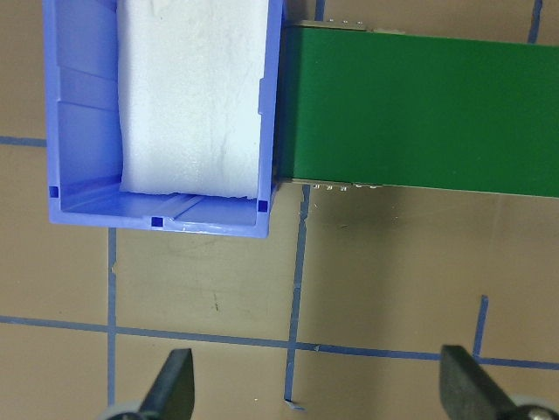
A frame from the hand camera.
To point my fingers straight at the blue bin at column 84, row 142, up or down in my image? Up.
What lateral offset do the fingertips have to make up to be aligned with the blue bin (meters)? 0.208 meters to the left.
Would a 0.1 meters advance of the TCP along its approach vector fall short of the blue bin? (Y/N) Y.
